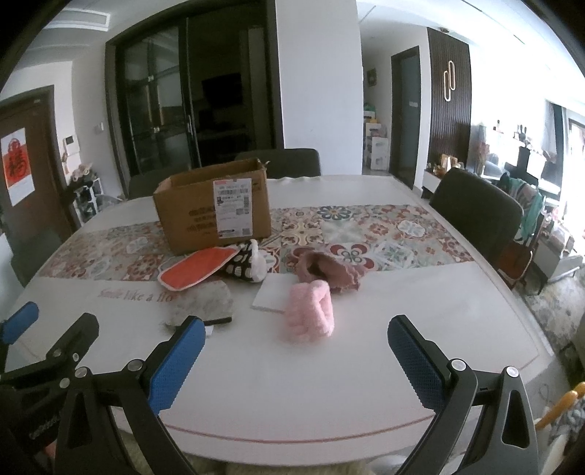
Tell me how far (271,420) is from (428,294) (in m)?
0.307

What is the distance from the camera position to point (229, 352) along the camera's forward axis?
0.270 metres

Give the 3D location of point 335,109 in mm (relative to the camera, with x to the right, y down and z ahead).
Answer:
(284, -1037, 1385)

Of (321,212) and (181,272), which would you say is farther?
(321,212)

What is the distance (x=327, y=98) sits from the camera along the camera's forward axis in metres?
1.337

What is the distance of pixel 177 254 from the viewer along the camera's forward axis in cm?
46.1

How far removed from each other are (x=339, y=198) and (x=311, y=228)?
21.0 cm

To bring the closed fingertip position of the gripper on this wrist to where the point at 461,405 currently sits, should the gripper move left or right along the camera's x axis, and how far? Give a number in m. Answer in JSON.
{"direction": "right", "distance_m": 0.049}

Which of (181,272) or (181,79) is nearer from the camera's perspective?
(181,272)

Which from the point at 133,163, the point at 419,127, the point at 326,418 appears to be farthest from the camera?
the point at 419,127

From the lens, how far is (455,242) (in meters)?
0.449

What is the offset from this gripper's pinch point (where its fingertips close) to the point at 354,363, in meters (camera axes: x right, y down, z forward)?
(0.071, 0.102, 0.121)

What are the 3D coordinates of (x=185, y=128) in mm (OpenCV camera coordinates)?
(-918, -1024, 1510)

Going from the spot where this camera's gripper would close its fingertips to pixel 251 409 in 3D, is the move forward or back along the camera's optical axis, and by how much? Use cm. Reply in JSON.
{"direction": "forward", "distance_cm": 7.6}

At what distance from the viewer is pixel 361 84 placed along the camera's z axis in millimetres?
1260

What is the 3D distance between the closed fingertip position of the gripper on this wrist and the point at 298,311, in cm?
14.6

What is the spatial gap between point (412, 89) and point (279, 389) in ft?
11.806

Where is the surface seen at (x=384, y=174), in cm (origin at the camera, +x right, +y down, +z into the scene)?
(148.7, -131.2, 344.5)

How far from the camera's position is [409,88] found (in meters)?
2.348

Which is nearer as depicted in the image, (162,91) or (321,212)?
(321,212)

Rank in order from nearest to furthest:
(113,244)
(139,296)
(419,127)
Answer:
(139,296) < (113,244) < (419,127)

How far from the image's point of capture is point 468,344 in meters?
0.237

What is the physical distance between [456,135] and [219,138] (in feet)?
9.055

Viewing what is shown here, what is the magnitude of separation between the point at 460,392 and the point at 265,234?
47.1 cm

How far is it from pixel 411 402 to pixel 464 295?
0.229 metres

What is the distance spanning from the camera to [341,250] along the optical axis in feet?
1.473

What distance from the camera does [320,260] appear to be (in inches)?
13.66
